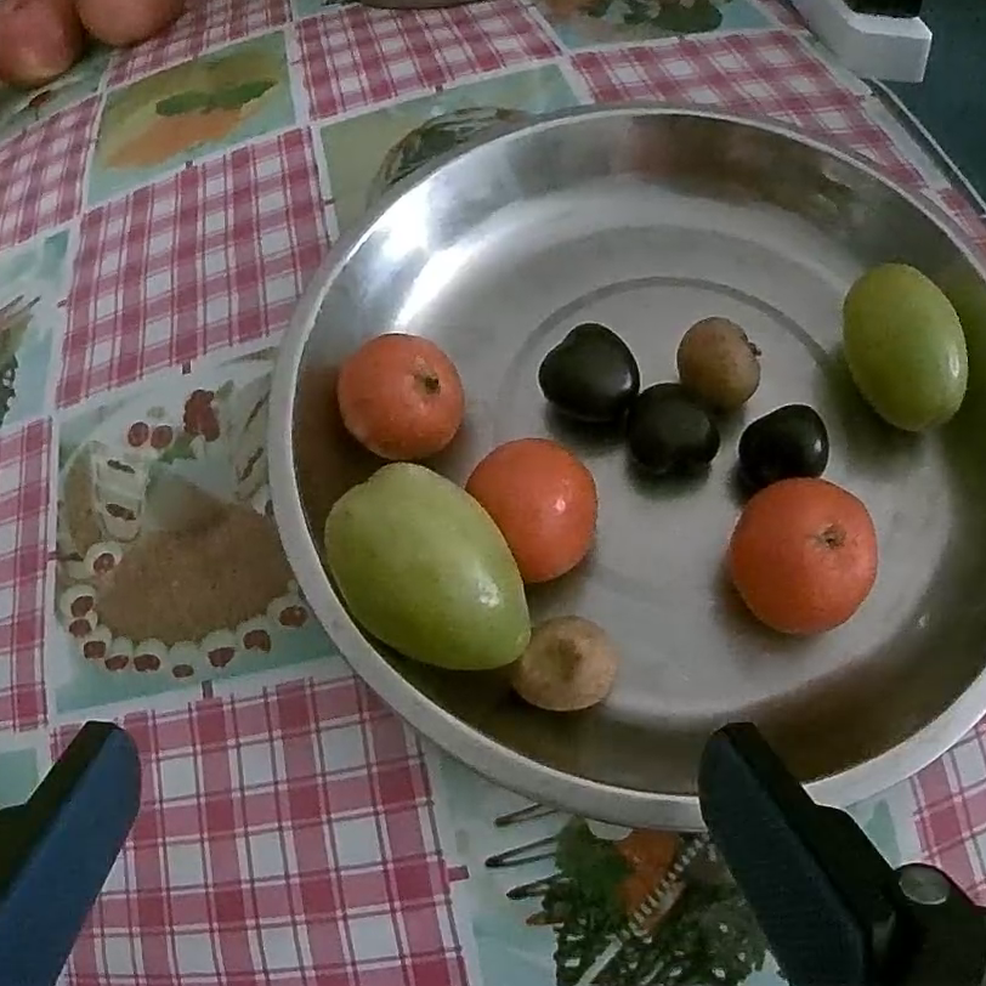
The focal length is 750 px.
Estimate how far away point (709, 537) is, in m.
0.20
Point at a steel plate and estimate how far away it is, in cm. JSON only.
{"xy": [636, 220], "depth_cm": 24.1}
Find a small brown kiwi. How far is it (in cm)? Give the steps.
Position in the image: (570, 664)
Opposite edges: (546, 709), (591, 622)
Apparent size = √((591 − 546)² + (709 − 622)²) = 98 px
Real size ≈ 2.3 cm
Depth = focal length × real size / apparent size = 750 × 2.3 / 98 = 17.6 cm
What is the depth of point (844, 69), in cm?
26.0
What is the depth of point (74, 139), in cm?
35.1
